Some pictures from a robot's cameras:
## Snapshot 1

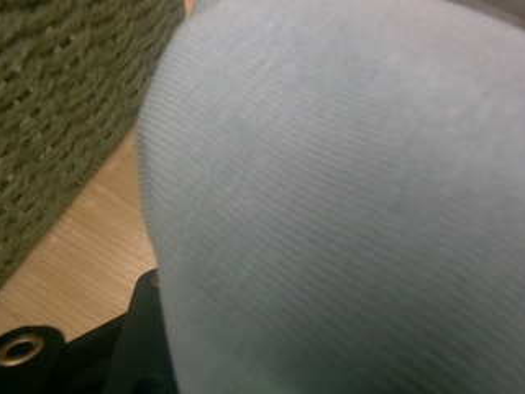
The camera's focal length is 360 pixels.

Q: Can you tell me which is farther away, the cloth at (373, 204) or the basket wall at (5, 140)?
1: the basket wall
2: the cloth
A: 1
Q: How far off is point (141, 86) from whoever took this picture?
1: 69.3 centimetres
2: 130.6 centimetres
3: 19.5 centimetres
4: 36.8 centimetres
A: 3
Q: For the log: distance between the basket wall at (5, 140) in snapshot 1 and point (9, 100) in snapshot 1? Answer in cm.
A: 1.6 centimetres
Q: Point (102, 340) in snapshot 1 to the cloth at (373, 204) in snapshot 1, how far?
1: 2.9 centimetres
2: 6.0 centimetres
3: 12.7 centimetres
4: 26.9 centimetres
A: 2
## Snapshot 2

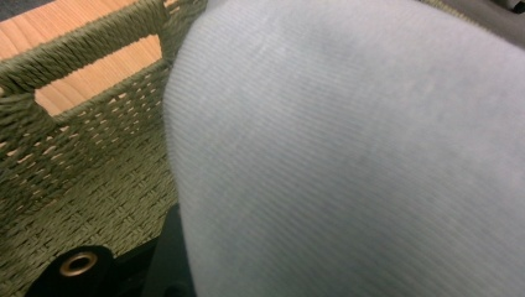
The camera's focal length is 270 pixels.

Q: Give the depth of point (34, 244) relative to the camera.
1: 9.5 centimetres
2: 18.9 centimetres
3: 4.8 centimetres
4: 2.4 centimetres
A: 2
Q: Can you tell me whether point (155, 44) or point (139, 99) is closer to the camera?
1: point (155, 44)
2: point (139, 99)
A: 2
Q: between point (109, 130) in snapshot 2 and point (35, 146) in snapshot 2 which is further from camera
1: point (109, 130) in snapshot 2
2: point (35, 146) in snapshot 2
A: 1
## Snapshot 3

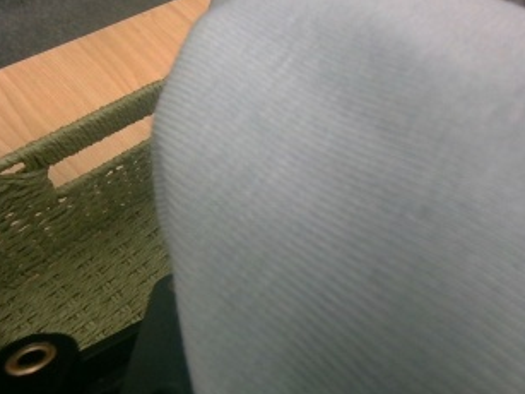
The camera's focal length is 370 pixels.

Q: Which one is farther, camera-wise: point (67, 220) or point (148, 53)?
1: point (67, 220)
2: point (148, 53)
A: 2
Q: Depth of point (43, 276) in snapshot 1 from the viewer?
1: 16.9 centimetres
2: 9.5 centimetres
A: 1
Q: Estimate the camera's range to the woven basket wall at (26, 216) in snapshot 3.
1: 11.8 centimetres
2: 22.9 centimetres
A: 2
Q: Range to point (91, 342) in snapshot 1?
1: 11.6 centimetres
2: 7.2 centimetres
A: 2
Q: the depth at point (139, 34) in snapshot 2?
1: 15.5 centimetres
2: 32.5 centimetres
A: 1
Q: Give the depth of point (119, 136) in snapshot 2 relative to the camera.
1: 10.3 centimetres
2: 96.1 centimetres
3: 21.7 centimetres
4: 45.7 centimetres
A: 3
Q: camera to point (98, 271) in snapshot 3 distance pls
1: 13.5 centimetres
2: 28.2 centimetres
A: 2
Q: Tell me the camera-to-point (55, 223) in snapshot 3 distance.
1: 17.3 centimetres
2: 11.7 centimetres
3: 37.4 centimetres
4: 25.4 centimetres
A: 4
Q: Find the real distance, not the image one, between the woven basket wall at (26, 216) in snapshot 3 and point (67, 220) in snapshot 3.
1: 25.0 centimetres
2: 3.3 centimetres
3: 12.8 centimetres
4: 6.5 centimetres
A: 2
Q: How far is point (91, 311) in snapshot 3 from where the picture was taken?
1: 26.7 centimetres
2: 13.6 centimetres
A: 1
